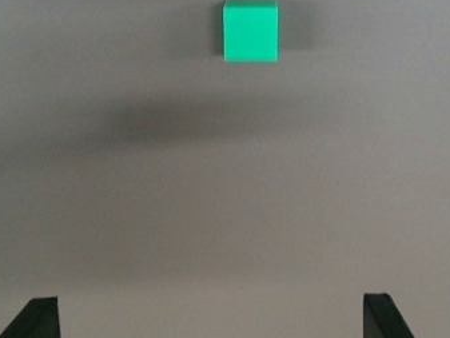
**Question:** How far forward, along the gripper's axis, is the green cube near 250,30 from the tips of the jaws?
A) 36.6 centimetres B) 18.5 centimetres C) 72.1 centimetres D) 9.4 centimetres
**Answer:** B)

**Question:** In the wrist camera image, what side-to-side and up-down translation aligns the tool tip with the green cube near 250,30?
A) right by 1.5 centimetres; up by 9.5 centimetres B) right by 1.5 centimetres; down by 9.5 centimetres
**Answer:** A)

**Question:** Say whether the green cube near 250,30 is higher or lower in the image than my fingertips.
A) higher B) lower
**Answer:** A)

